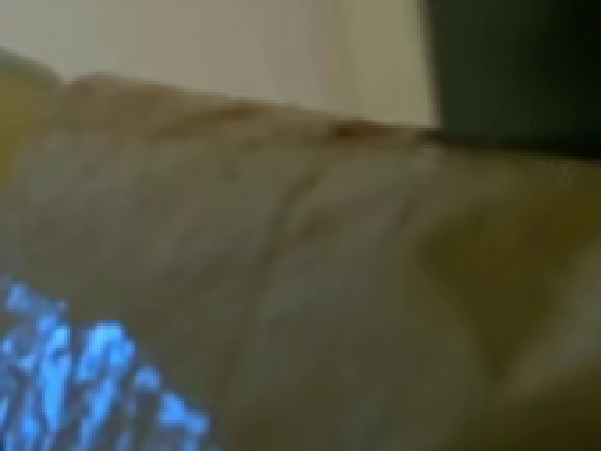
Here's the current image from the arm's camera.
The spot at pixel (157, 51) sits 30.8 centimetres from the camera.
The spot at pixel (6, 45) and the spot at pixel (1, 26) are 0.7 centimetres apart.
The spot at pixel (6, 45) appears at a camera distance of 30.3 centimetres.
